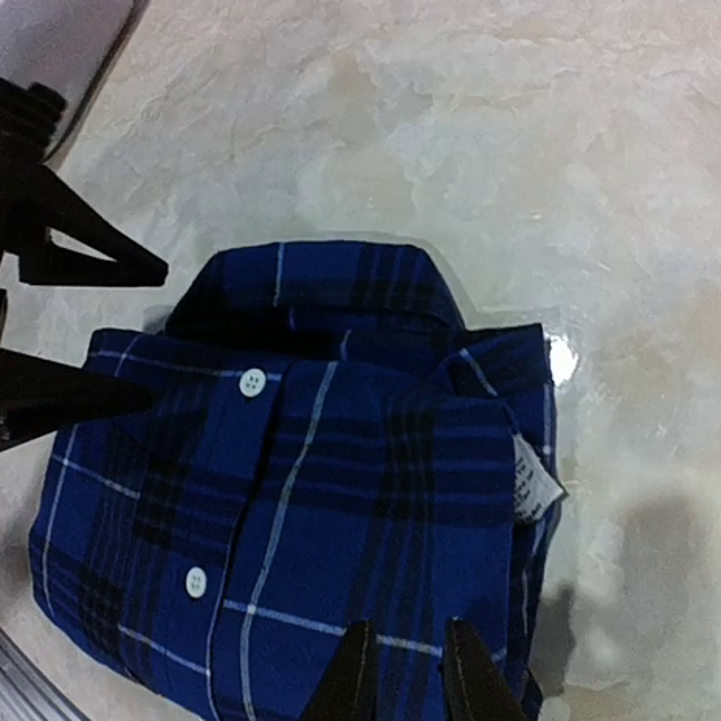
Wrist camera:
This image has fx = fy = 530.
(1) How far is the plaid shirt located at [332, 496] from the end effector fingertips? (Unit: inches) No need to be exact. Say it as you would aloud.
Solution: four inches
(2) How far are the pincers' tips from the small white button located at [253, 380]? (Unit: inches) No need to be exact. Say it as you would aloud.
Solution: six inches
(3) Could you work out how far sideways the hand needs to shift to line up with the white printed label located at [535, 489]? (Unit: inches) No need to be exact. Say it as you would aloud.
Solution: two inches right
